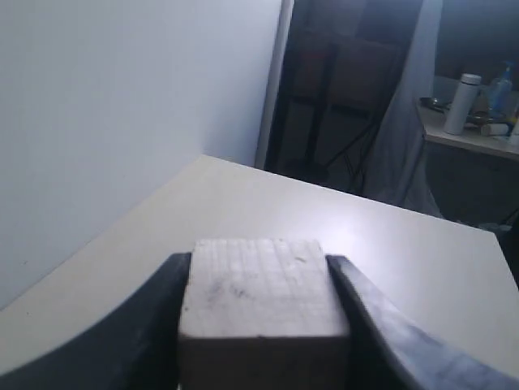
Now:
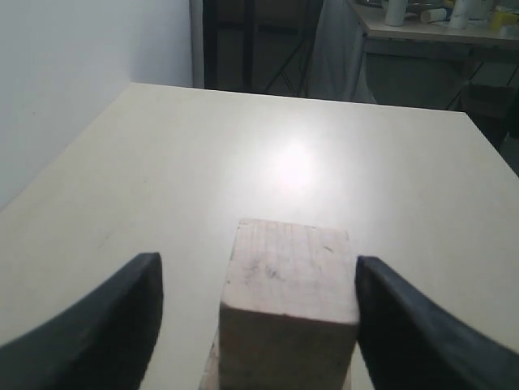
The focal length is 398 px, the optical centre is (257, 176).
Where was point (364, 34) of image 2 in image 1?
[423, 136]
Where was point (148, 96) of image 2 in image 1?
[213, 169]
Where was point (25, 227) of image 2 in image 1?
[98, 265]
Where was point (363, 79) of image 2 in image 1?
[422, 173]
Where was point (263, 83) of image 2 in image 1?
[324, 159]
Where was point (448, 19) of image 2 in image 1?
[508, 135]
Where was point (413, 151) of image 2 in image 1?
[431, 263]
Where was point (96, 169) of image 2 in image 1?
[158, 227]
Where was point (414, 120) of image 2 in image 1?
[442, 233]
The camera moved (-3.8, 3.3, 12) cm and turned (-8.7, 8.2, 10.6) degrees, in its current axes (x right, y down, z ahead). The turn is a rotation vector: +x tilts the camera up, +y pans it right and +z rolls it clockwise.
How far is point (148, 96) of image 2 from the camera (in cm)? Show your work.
In image 1: (213, 169)
Lens distortion: small
With the camera's turn undone = (213, 169) rotated by (8.7, -8.2, -10.6) degrees = (147, 121)
Parallax in y = 121 - 96 = 25 px
Pixels from centre = 121 - 176 = -55 px
Depth = (focal length * move down - pixels from centre * move ahead) / parallax = (398 * 3.3 - (-55) * 12) / 25 = (1313.4 - (-660)) / 25 = 1973.4 / 25 = 78.9 cm
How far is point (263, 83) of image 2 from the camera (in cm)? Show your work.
In image 1: (324, 159)
Lens distortion: small
With the camera's turn undone = (324, 159) rotated by (8.7, -8.2, -10.6) degrees = (257, 92)
Parallax in y = 92 - 83 = 9 px, too small to triangulate
Depth by eye ≈ 293.9 cm
